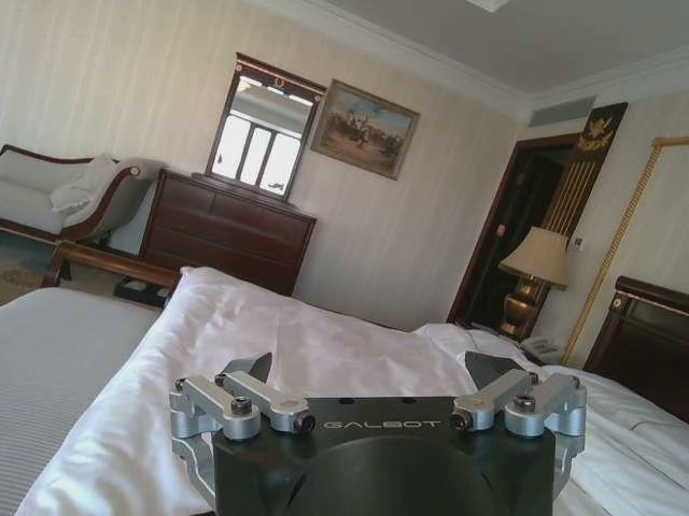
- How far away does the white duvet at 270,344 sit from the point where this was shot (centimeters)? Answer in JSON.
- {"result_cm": 119.5}
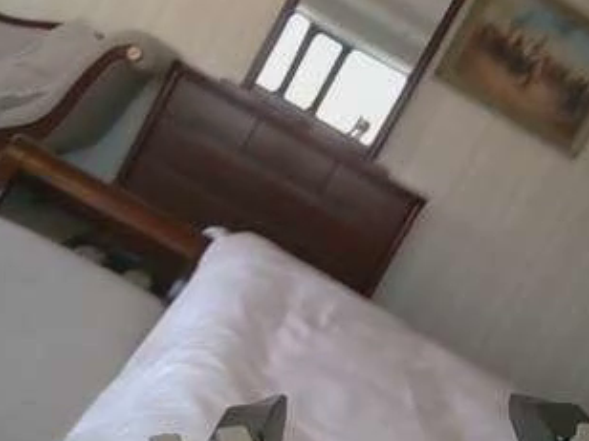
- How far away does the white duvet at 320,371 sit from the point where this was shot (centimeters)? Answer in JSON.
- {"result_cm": 100.5}
